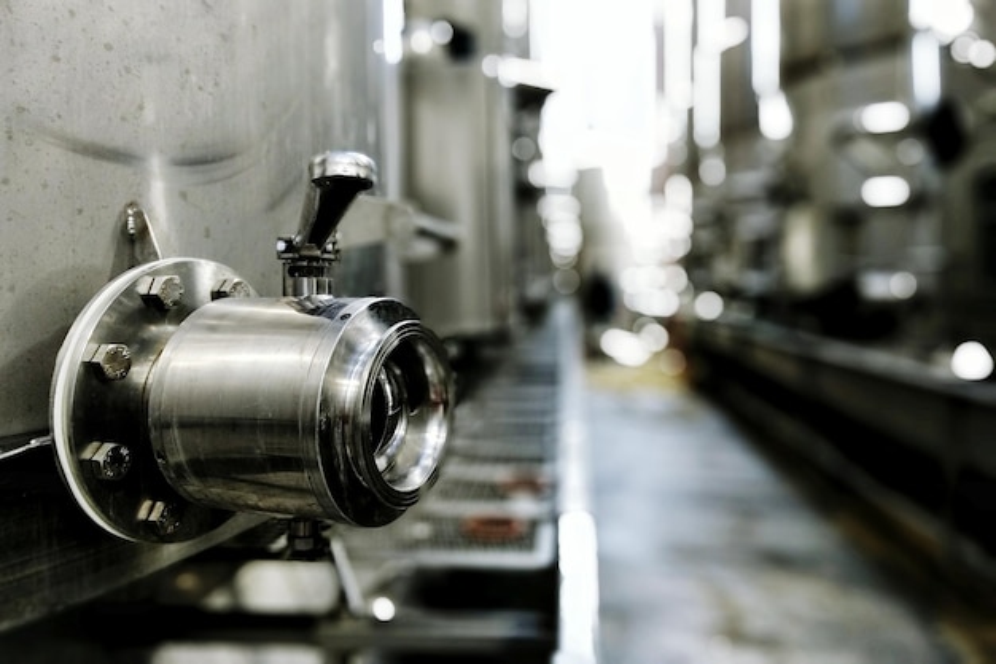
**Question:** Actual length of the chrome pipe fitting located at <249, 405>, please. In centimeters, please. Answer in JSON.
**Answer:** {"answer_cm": 25.0}

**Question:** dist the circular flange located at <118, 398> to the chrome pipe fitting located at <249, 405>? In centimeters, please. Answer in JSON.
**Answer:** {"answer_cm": 9.1}

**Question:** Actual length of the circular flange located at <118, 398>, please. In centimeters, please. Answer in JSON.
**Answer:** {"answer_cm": 17.3}

